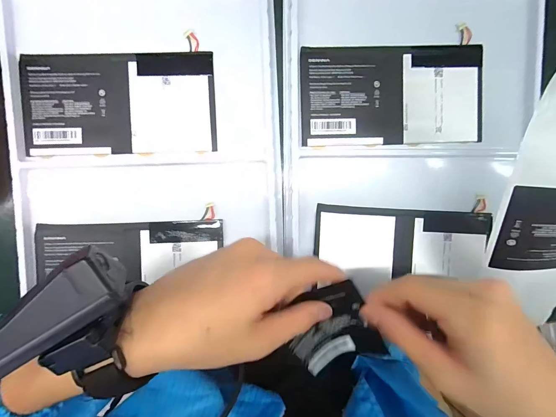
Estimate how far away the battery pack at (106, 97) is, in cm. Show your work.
Edges: (22, 107), (215, 102)
Physical size ≈ 18.1 cm
Size in pixels = √((215 − 22)² + (107 − 102)²) = 193 px
Focal length ≈ 290 px
Depth = focal length × physical size ÷ size in pixels = 290 × 18.1 ÷ 193 = 27.2 cm
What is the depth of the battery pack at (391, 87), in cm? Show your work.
Edges: (299, 89), (482, 83)
Physical size ≈ 17.7 cm
Size in pixels = √((482 − 299)² + (89 − 83)²) = 183 px
Depth = focal length × physical size ÷ size in pixels = 290 × 17.7 ÷ 183 = 28.0 cm
